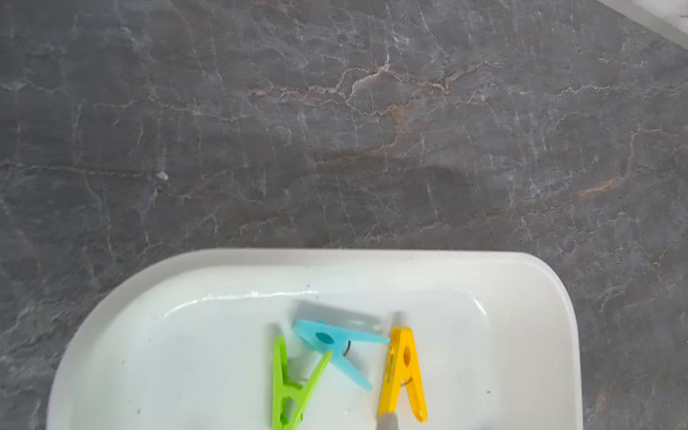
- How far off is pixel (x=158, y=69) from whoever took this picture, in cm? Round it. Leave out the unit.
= 21
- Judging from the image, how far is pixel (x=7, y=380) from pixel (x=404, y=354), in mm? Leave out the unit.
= 181
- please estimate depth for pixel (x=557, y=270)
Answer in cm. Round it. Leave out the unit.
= 31
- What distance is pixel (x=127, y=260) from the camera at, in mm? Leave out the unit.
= 191
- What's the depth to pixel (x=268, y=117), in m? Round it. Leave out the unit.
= 0.23
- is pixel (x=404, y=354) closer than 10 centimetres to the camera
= nope
